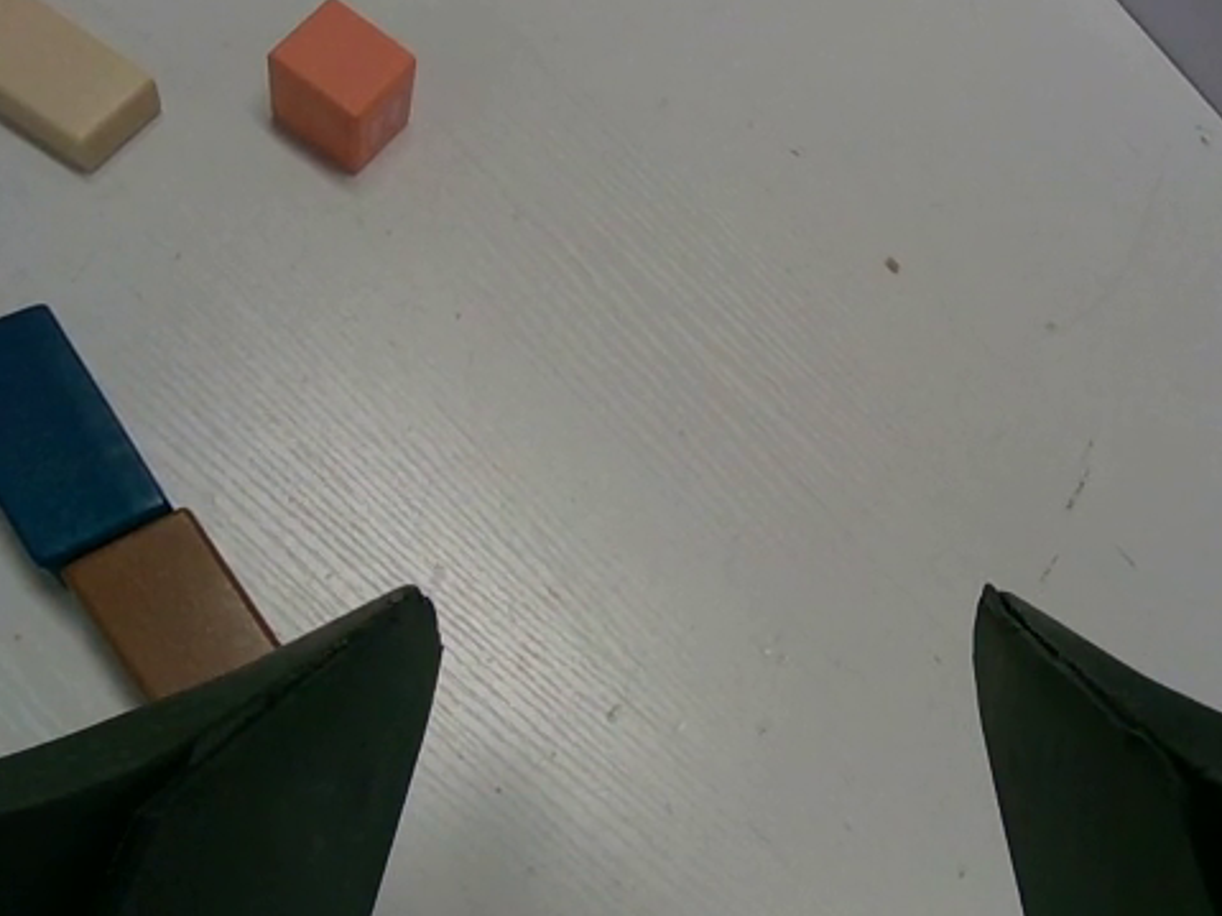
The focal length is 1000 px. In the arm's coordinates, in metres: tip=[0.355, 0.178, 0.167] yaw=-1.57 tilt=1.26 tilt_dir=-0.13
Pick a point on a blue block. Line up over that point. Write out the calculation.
Blue block: at (11, 384)
Where the gripper would land: (515, 728)
Gap right in the image ≈ -0.130 m
Gap up in the image ≈ 0.068 m
Image right, in the arm's axes = (cos(yaw), sin(yaw)) = (cos(-1.57), sin(-1.57)) = (0.001, -1.000)
Image up, in the arm's axes = (-sin(yaw), cos(yaw)) = (1.000, 0.001)
Move = gap right × image right + gap up × image up = -0.130 × (0.001, -1.000) + 0.068 × (1.000, 0.001) = (0.068, 0.130) m
Target = tip + move = (0.355, 0.178) + (0.068, 0.130) = (0.423, 0.308) m
Distance to move = √(0.068² + 0.130²) = 0.147 m
Lined up to begin with (within 0.02 m)? 0.147 ≥ 0.02, so no
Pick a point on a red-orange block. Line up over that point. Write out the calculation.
Red-orange block: at (340, 77)
Where the gripper would land: (515, 728)
Gap right in the image ≈ -0.072 m
Gap up in the image ≈ 0.173 m
Image right, in the arm's axes = (cos(yaw), sin(yaw)) = (cos(-1.57), sin(-1.57)) = (0.001, -1.000)
Image up, in the arm's axes = (-sin(yaw), cos(yaw)) = (1.000, 0.001)
Move = gap right × image right + gap up × image up = -0.072 × (0.001, -1.000) + 0.173 × (1.000, 0.001) = (0.173, 0.072) m
Target = tip + move = (0.355, 0.178) + (0.173, 0.072) = (0.528, 0.250) m
Distance to move = √(0.173² + 0.072²) = 0.187 m
Lined up to begin with (within 0.02 m)? 0.187 ≥ 0.02, so no
